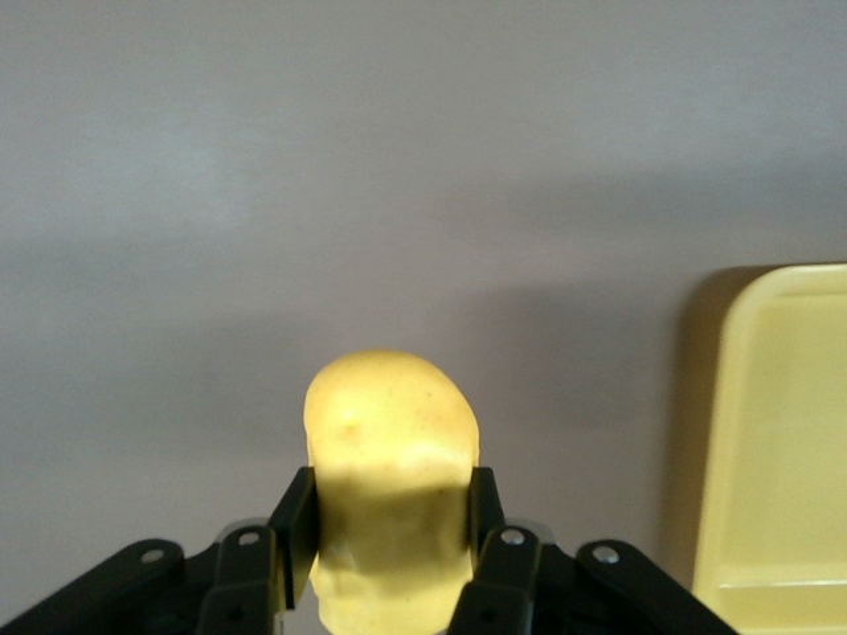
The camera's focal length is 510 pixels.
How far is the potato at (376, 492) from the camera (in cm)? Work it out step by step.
Actual size ~ 4.1 cm
Opposite edges: (318, 492), (466, 492)
Size in the image = 466 - 318 = 148 px
Depth = focal length * actual size / size in the image = 510 * 4.1 / 148 = 14.1 cm
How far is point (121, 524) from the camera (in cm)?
35.6
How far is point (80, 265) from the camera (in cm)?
31.0
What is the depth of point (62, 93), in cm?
28.6
